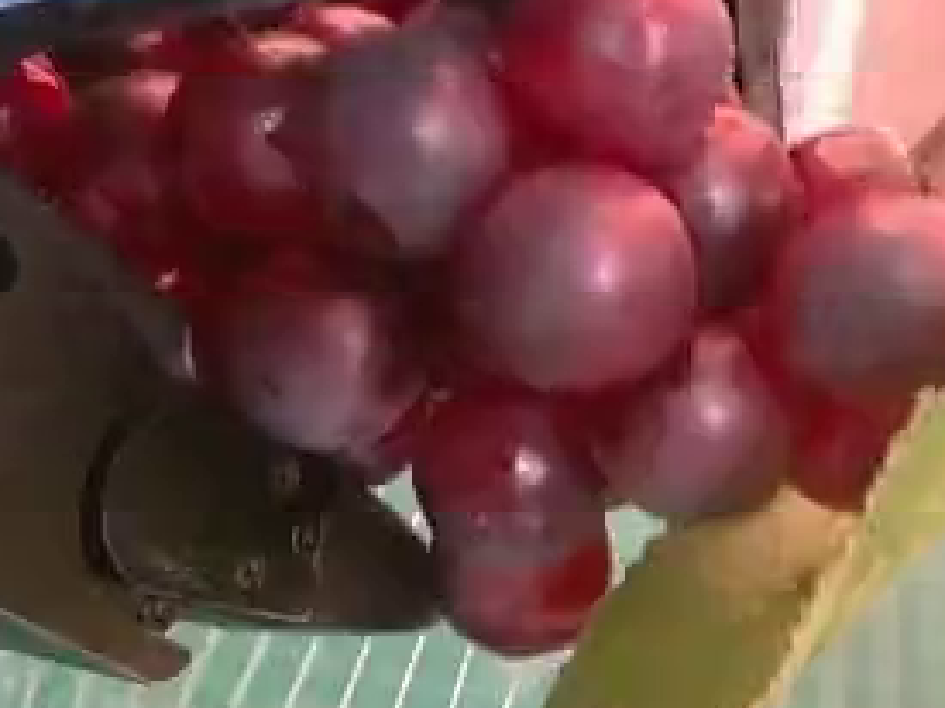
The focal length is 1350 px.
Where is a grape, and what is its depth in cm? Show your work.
Position in the image: (524, 235)
Edges: (451, 280), (695, 280)
Span in the image = 695 − 451 = 244 px
Actual span ≈ 2.0 cm
Distance = focal length × actual span ÷ span in the image = 1350 × 2.0 ÷ 244 = 11.1 cm
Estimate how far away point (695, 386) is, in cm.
11.6
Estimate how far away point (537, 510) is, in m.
0.118
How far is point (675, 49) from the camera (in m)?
0.109
